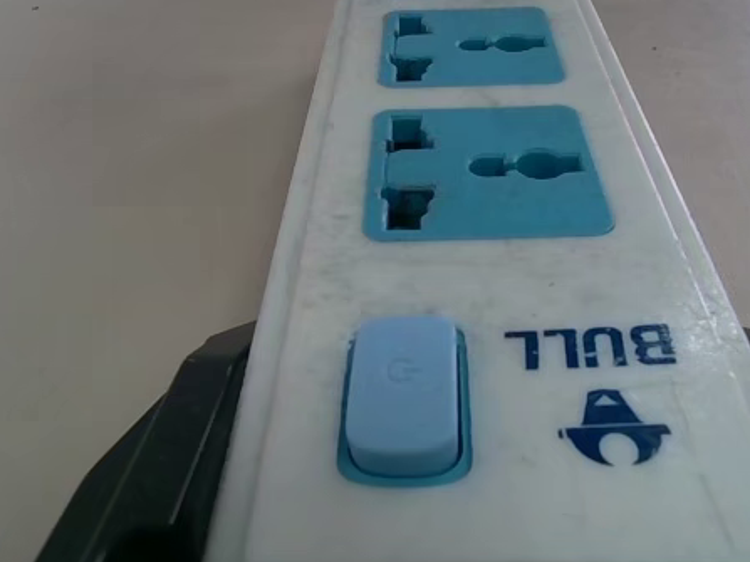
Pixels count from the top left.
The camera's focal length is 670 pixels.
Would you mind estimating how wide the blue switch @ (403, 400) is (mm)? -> 13
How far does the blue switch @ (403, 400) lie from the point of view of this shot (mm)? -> 65
